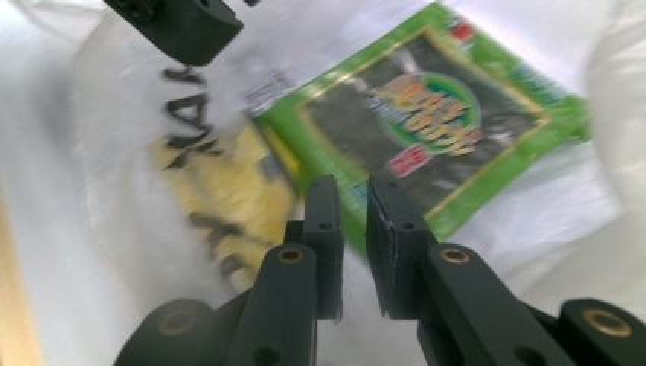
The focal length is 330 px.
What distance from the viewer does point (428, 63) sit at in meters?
0.189

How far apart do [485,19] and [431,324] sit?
238mm

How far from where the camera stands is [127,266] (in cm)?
16.2

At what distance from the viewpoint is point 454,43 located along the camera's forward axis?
19.4 cm

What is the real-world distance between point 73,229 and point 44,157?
5.4 cm

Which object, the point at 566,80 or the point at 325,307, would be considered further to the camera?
the point at 566,80

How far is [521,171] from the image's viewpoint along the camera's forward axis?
0.157 m

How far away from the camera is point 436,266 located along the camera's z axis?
2.57 inches

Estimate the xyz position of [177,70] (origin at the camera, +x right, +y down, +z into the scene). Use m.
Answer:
(-0.094, -0.072, 0.214)

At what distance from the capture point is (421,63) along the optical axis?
0.622 feet

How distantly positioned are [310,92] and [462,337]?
0.153 meters

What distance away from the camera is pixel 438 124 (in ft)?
0.567

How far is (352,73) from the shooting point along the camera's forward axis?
0.188 metres

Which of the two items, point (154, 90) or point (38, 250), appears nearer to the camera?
point (38, 250)

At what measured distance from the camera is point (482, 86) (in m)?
0.181

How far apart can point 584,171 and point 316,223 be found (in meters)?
0.166

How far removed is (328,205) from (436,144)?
0.099 m

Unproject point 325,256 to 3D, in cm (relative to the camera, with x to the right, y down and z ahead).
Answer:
(0.1, 1.7, 7.8)

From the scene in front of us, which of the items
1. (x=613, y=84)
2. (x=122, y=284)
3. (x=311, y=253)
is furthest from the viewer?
(x=613, y=84)

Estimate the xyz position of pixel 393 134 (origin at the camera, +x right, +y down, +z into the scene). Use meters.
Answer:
(0.037, -0.025, 0.171)

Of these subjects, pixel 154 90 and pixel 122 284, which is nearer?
pixel 122 284

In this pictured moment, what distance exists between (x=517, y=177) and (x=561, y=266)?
0.046 meters

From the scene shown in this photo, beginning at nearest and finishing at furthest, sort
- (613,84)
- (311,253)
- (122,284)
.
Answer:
(311,253) < (122,284) < (613,84)
